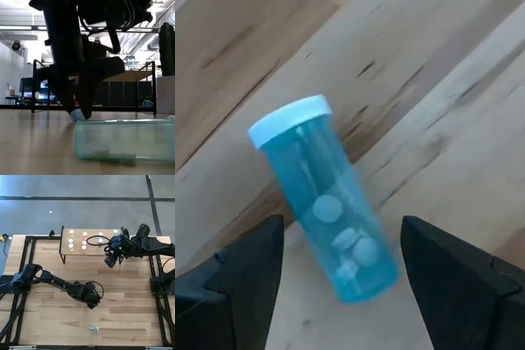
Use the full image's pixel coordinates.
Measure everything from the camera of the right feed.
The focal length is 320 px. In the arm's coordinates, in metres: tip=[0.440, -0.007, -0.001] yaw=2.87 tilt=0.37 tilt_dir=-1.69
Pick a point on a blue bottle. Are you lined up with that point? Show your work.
Blue bottle: pixel (326, 214)
Going straight down, the gripper lands at: (348, 230)
Offset right in the picture ≈ -0.007 m
Offset up in the picture ≈ 0.006 m
Picture right, in the arm's axes = (cos(yaw), sin(yaw)) = (cos(2.87), sin(2.87)) = (-0.963, 0.268)
Picture up, in the arm's axes = (-sin(yaw), cos(yaw)) = (-0.268, -0.963)
Move = offset right × picture right + offset up × picture up = -0.007 × (-0.963, 0.268) + 0.006 × (-0.268, -0.963) = (0.005, -0.008) m
Target = tip + move = (0.440, -0.007) + (0.005, -0.008) = (0.445, -0.015) m
Length of the move = √(0.005² + (-0.008)²) = 0.009 m
Lined up (within 0.02 m)? 0.009 < 0.02, so yes
